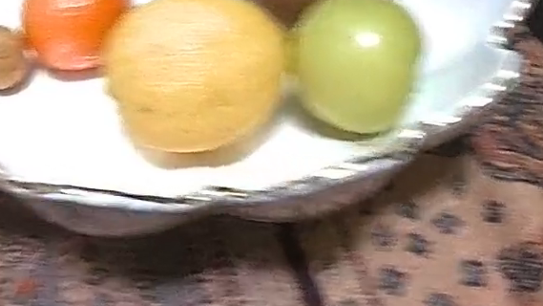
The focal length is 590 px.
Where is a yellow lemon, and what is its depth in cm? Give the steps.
Position in the image: (191, 61)
Opposite edges: (105, 72), (283, 72)
Apparent span = 283 - 105 = 178 px
True span ~ 5.7 cm
Distance = focal length * true span / apparent span = 590 * 5.7 / 178 = 18.9 cm
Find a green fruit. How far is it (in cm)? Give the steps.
Position in the image: (355, 53)
Opposite edges: (292, 50), (416, 73)
Apparent span = sqrt((416 - 292)**2 + (73 - 50)**2) = 126 px
True span ~ 4.1 cm
Distance = focal length * true span / apparent span = 590 * 4.1 / 126 = 19.2 cm
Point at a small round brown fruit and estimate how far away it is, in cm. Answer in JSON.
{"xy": [0, 61], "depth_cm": 21.8}
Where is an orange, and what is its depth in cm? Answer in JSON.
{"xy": [74, 5], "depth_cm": 21.7}
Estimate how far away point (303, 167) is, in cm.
20.1
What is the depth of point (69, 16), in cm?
21.8
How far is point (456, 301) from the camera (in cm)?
18.0
